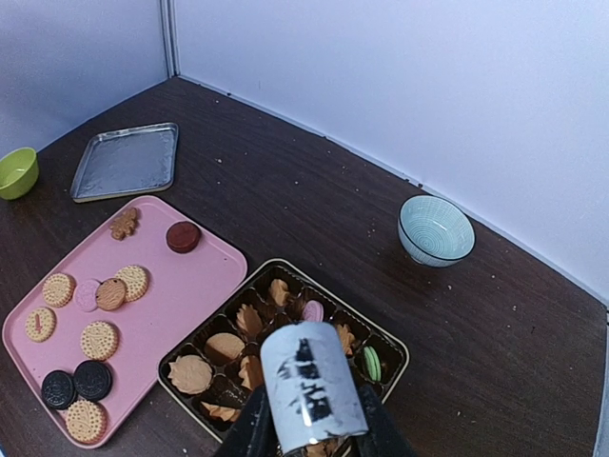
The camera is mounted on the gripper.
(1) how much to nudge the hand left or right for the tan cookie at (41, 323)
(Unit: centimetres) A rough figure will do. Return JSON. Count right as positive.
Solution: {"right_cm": -33}
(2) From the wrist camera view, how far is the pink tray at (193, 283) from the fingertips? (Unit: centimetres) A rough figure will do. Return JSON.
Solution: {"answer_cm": 31}
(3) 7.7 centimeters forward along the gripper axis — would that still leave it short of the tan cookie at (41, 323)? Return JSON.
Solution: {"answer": true}
